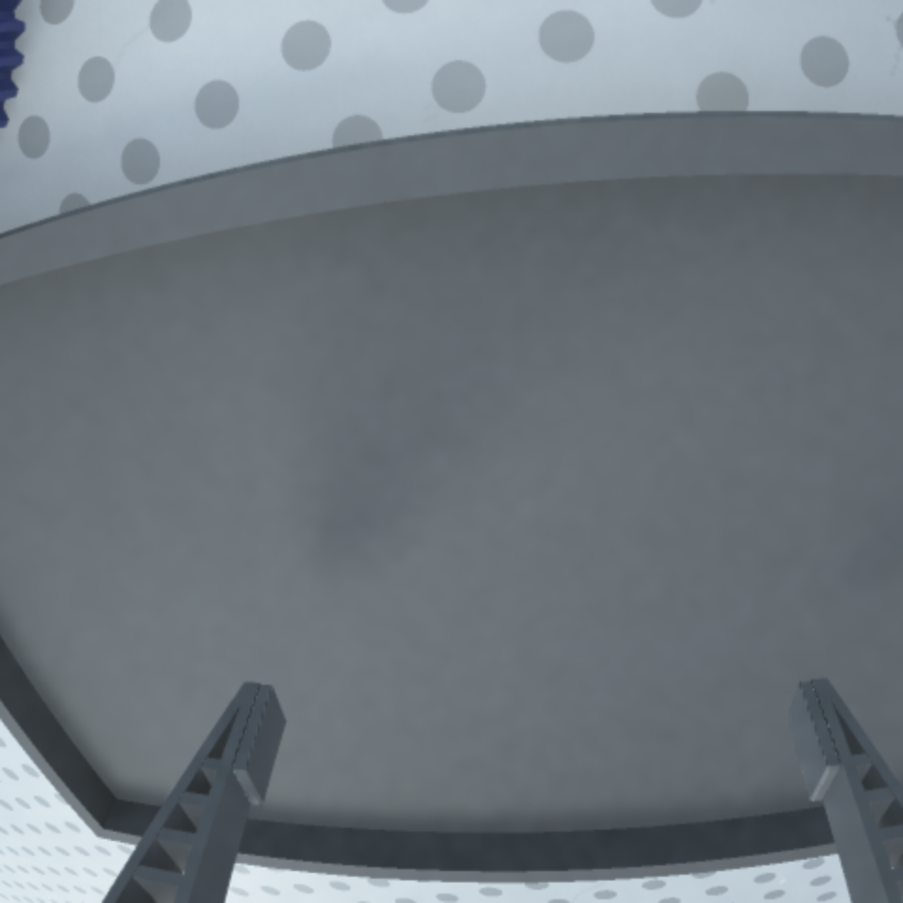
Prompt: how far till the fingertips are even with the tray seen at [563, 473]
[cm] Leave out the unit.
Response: 2.0

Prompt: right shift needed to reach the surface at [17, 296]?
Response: no

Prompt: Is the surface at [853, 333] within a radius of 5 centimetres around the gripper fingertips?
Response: no

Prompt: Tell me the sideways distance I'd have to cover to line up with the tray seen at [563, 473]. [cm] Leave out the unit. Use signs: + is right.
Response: 0.5

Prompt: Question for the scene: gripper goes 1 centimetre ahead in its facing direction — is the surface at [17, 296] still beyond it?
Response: yes

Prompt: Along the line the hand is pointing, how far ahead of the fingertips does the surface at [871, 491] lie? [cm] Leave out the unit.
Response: 1.8

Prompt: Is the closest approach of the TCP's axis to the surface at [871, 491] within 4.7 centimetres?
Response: no

